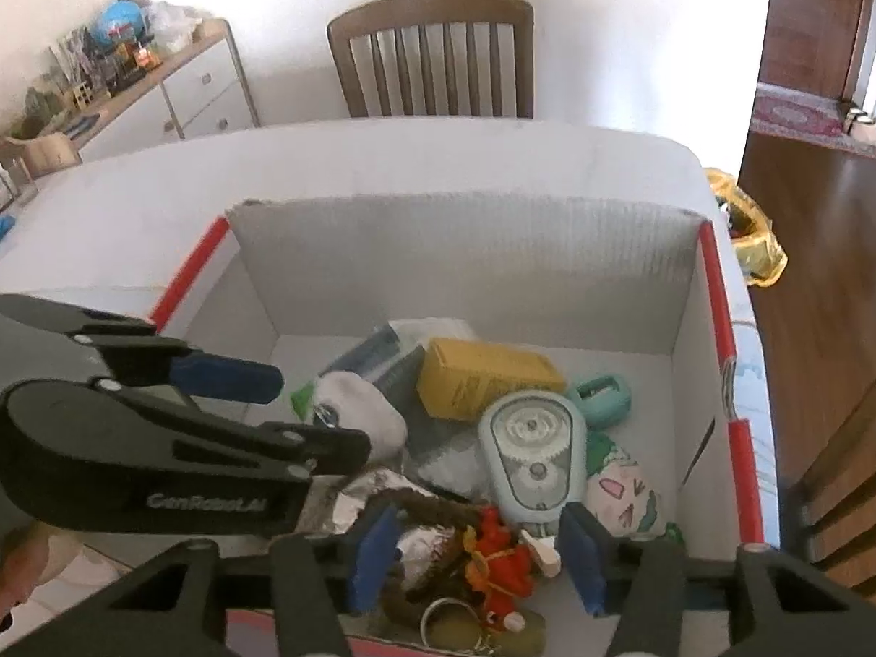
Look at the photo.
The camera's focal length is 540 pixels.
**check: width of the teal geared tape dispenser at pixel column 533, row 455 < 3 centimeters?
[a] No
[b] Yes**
[a]

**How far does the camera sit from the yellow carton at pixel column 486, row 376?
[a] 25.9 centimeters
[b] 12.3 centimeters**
[a]

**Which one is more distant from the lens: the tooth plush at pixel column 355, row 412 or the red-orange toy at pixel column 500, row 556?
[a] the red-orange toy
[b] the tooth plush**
[b]

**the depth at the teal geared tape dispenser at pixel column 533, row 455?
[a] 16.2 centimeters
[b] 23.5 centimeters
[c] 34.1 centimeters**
[b]

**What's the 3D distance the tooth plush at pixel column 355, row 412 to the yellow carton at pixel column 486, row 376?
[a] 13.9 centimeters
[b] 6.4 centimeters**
[b]

